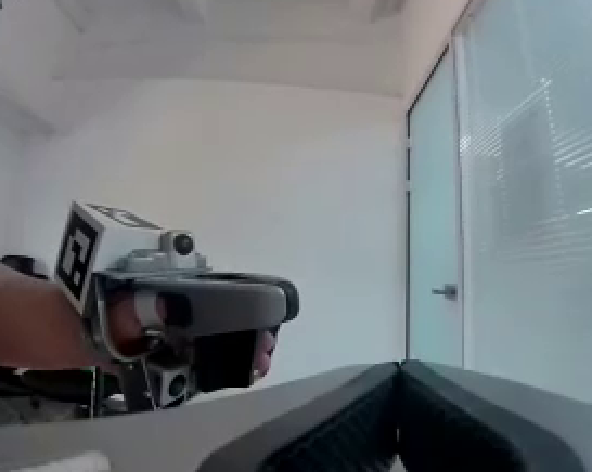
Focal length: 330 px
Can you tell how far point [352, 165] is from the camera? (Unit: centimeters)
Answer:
~208.5 cm
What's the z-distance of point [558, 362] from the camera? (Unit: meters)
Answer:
~0.609 m
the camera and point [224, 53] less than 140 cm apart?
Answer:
no
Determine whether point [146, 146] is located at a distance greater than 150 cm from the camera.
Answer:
yes
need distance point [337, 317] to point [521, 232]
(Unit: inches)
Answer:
~54.0 in
